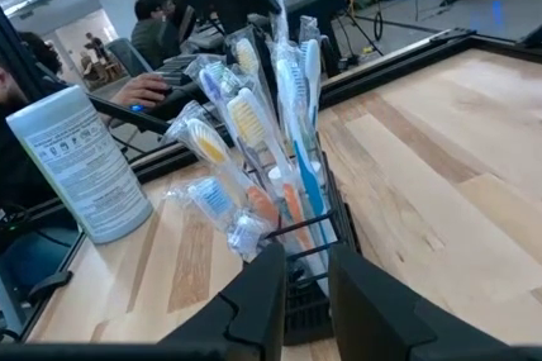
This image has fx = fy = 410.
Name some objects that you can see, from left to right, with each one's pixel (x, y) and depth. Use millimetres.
1. white cylindrical canister: [62, 132]; 537 mm
2. wrapped toothbrush: [189, 128]; 226 mm
3. wrapped toothbrush: [310, 63]; 309 mm

